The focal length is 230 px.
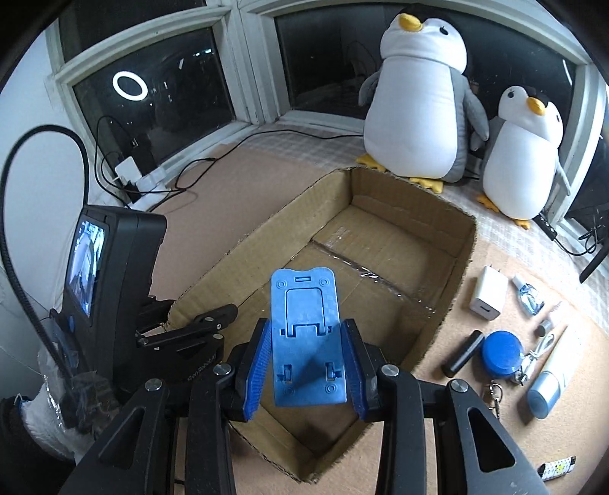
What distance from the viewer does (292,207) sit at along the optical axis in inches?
9.00

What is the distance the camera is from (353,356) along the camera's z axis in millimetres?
88

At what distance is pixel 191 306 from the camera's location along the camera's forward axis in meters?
0.186

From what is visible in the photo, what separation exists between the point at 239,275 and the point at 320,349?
0.128m

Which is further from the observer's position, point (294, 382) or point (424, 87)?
point (424, 87)

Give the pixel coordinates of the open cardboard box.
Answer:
(463, 244)

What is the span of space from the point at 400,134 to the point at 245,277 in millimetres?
281

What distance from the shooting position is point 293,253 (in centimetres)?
26.0

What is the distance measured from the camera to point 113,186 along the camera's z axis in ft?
1.048

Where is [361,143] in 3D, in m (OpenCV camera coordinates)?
(0.112, -0.245, 0.423)

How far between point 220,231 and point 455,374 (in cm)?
32.4

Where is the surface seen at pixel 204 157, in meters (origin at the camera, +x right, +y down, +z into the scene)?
(-0.236, -0.248, 0.470)

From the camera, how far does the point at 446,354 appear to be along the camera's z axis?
17.8 cm

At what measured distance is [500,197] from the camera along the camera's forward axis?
0.812ft

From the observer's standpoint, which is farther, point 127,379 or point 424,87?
point 424,87

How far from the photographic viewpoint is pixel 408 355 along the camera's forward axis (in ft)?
0.567

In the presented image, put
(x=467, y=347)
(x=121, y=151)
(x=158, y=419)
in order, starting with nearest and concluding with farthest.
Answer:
1. (x=158, y=419)
2. (x=467, y=347)
3. (x=121, y=151)

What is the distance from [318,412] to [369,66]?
39.73 inches
